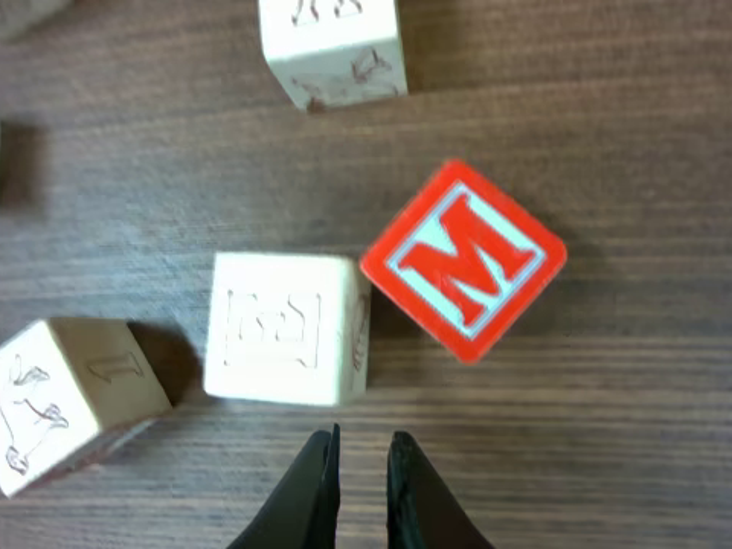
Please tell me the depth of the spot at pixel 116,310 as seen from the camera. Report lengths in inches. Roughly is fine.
6 inches

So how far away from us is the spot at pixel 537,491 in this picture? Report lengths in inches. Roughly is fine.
5 inches

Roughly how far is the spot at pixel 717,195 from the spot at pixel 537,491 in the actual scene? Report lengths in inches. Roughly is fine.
3 inches

